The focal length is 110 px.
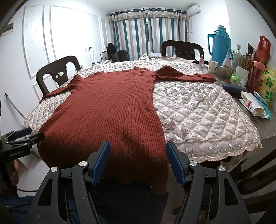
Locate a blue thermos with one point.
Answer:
(219, 46)

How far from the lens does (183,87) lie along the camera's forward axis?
33.7cm

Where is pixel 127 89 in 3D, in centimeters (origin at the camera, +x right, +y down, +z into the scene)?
(-3.0, -8.1, 32.3)

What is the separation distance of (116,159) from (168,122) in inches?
4.77

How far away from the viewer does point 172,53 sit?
3.67 metres

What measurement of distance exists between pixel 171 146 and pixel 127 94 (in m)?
0.23

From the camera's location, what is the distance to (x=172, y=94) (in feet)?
0.98

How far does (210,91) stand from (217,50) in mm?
506

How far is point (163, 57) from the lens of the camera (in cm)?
77.5

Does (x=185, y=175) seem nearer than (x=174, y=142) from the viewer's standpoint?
Yes

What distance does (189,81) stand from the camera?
0.37 meters

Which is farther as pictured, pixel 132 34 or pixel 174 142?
pixel 132 34

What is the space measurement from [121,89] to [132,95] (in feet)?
0.21

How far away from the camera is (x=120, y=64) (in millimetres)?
687

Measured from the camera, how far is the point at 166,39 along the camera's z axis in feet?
11.18

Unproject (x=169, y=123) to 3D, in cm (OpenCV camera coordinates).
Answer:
(6.4, 1.6, 20.3)

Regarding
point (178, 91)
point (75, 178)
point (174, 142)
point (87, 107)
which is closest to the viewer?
point (75, 178)

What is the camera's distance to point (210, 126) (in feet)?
0.61
